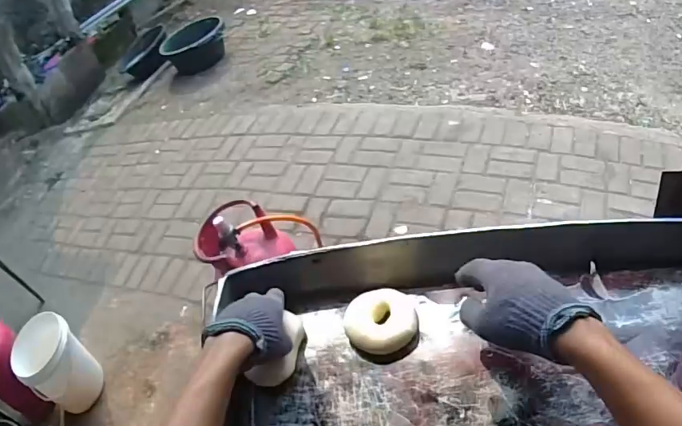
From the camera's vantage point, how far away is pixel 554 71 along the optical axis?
2685 millimetres

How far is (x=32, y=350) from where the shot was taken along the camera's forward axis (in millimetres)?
1643

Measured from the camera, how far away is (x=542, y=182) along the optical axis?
2.008 metres

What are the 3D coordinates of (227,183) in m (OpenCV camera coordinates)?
(-0.630, -0.179, 2.678)

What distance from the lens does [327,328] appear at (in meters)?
0.606

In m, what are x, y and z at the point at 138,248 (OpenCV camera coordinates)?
(-1.080, 0.132, 2.449)

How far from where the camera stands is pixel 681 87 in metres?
2.383

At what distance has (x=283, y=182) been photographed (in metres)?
2.430

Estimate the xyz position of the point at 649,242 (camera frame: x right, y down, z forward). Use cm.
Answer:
(38.4, 2.2, 53.2)

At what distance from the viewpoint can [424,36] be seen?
11.027ft

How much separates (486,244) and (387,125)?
2.062 meters

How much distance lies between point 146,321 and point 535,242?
1898 mm

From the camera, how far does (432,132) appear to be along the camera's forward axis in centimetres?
244.7

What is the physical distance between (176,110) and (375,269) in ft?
10.868

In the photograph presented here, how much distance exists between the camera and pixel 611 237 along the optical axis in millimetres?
547

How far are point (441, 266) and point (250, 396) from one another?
0.286 metres
